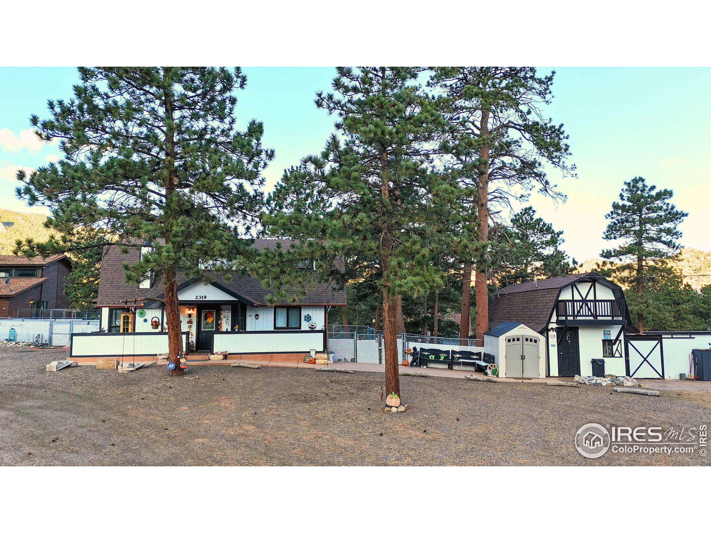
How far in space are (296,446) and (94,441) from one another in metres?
3.94

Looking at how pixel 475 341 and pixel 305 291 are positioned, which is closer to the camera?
pixel 305 291

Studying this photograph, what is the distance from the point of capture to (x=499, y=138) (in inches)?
781

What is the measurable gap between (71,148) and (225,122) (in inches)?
187

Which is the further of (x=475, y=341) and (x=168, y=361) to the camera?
(x=475, y=341)

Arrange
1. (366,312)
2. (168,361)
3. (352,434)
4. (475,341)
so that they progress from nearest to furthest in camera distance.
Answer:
(352,434) → (168,361) → (475,341) → (366,312)

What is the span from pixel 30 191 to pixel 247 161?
20.9 ft

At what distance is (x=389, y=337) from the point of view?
1105 cm

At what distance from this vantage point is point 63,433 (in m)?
8.25

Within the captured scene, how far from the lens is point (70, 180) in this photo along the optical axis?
11.9 metres

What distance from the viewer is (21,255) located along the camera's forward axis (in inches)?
493

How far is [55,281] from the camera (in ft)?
122

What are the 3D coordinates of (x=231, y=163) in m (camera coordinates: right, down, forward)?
(-3.98, -3.32, 12.79)

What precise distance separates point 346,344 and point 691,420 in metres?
13.9

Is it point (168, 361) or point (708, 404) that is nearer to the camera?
point (708, 404)

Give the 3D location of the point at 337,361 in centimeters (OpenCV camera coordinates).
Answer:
(-93, 477, 1997)

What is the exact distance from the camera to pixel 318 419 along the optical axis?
970cm

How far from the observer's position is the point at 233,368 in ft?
51.5

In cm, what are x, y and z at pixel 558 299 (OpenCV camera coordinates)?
(939, 152, 1838)

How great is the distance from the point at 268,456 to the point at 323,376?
7785 mm

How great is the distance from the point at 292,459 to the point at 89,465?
339 cm

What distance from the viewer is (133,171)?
12125mm

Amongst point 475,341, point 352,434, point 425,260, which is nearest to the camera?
point 352,434
